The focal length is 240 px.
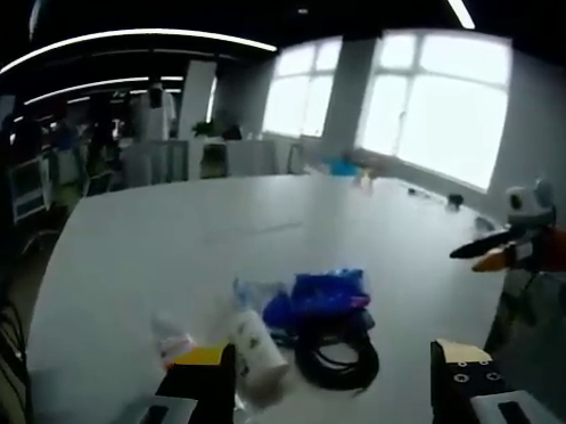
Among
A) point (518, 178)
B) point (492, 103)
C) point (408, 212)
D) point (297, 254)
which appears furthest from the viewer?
point (492, 103)

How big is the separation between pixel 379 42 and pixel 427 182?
2.003 meters

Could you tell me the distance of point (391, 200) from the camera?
117.6 cm

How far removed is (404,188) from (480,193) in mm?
1005

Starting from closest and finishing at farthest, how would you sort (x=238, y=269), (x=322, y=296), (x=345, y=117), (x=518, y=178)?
(x=322, y=296), (x=238, y=269), (x=518, y=178), (x=345, y=117)

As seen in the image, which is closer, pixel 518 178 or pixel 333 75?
pixel 518 178

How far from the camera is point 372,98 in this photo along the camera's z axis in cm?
269.5

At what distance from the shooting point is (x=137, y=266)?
1.395ft

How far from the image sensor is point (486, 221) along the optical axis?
1037 millimetres

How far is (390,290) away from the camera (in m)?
0.436

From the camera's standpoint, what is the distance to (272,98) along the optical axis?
14.220 ft

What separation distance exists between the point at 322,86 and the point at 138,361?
149.45 inches

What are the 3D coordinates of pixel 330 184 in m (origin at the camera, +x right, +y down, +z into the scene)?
(0.259, -0.155, 1.307)

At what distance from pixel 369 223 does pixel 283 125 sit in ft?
12.178

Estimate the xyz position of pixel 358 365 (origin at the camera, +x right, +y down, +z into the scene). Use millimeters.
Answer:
(91, 196, 255)

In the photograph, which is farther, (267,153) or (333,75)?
(333,75)

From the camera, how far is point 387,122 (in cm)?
258.0

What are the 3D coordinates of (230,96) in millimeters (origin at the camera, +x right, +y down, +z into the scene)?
(-1449, -2995, 5694)

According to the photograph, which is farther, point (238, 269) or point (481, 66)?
point (481, 66)

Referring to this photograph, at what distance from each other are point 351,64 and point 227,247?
3.299m

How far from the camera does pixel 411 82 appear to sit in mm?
2241

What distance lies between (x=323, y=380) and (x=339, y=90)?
3464mm

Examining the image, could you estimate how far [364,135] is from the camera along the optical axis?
2863 mm
